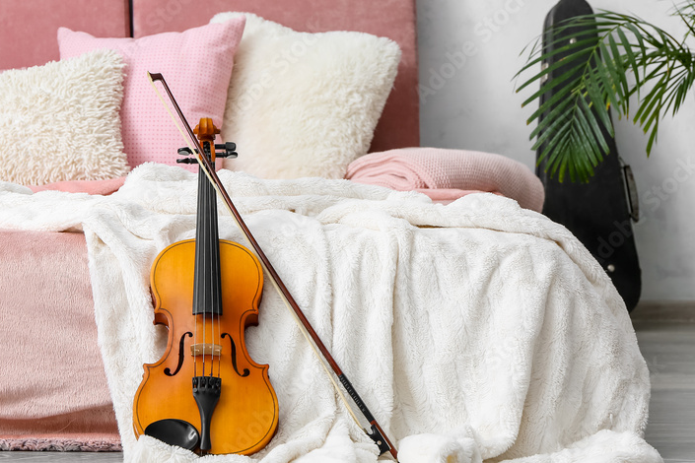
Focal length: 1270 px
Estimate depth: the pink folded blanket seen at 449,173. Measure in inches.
104.8in
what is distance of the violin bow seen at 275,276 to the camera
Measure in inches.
79.9in
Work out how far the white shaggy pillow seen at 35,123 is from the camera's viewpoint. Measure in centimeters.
293.0cm
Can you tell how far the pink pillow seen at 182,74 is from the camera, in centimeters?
306.2cm
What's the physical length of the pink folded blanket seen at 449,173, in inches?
16.5in
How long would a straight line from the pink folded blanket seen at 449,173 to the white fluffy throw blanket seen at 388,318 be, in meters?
0.683m
